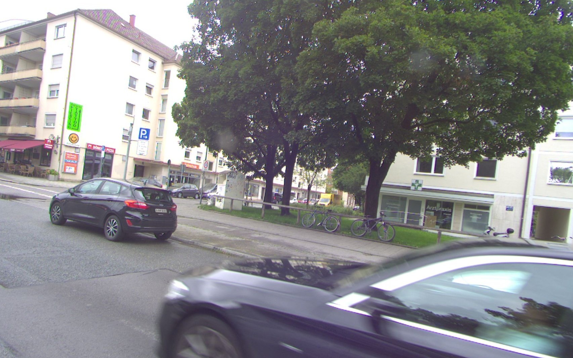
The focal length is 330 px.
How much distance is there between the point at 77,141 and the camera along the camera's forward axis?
30298 mm

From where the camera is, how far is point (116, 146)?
34.1 m

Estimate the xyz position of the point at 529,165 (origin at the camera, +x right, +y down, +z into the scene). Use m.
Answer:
(16.58, -0.87, 23.23)

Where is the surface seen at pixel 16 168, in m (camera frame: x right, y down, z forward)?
(-24.69, -0.90, 29.55)

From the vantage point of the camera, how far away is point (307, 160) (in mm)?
27197

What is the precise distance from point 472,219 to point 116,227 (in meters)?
24.5

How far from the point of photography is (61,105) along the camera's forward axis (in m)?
30.1

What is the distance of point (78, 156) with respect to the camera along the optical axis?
30493 mm

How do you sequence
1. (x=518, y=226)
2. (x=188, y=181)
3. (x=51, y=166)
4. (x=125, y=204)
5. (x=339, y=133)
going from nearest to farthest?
1. (x=125, y=204)
2. (x=339, y=133)
3. (x=518, y=226)
4. (x=51, y=166)
5. (x=188, y=181)

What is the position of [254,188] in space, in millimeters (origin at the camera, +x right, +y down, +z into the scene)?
(-5508, 1574, 57266)

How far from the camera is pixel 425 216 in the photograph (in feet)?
85.3

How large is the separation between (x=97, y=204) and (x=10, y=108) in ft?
117

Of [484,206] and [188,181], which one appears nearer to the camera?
[484,206]

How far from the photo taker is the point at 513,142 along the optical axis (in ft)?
45.3

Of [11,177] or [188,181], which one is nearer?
[11,177]

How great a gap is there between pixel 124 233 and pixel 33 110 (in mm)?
33936

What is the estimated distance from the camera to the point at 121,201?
307 inches

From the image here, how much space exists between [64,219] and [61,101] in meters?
27.0

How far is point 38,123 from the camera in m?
31.8

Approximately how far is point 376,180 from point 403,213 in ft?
43.5

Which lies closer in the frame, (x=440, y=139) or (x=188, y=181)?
(x=440, y=139)

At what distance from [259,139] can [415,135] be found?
1581 cm

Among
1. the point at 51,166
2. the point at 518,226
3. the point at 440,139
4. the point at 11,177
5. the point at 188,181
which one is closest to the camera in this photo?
the point at 440,139
